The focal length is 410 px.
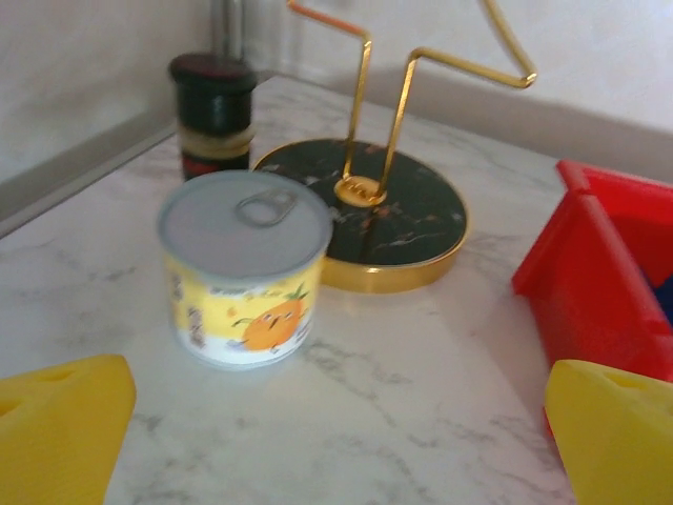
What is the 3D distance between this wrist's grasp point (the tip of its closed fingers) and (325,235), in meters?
0.094

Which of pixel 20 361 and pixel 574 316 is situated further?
pixel 574 316

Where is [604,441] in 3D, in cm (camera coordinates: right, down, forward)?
(4.9, 3.5, 7.5)

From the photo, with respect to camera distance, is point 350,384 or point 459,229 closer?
point 350,384

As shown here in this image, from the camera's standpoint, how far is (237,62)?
201 millimetres

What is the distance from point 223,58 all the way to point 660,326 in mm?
216

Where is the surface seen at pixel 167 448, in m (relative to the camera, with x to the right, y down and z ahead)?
(-0.067, 0.079, 0.163)

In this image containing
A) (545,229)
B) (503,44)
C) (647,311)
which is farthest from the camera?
(503,44)

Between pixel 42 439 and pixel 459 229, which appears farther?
pixel 459 229

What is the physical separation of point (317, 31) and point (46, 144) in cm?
30.3

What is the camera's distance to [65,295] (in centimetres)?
21.1

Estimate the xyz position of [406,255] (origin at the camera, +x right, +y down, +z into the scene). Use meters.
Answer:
(0.042, 0.003, 0.244)

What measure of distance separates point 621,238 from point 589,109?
22.3cm

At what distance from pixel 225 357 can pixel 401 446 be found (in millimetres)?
87

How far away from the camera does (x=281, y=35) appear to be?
0.485 m

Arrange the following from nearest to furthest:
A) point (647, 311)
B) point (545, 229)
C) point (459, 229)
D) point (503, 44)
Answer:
point (647, 311) → point (545, 229) → point (459, 229) → point (503, 44)

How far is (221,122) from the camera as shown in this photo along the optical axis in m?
0.196

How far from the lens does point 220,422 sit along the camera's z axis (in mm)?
175

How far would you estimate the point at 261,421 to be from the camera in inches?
6.99

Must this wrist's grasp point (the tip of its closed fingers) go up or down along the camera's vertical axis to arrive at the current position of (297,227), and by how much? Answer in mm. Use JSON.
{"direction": "up", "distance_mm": 40}

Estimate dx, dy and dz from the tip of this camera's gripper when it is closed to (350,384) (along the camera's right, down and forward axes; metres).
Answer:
(0.007, 0.035, 0.102)

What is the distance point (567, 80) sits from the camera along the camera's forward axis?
1.318ft

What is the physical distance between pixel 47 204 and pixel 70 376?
231 millimetres

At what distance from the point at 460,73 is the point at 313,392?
377 mm

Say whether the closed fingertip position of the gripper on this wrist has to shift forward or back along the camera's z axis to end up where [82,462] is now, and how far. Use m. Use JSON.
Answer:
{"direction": "back", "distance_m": 0.017}

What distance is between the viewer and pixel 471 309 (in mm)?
247

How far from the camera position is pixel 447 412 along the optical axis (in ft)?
0.636
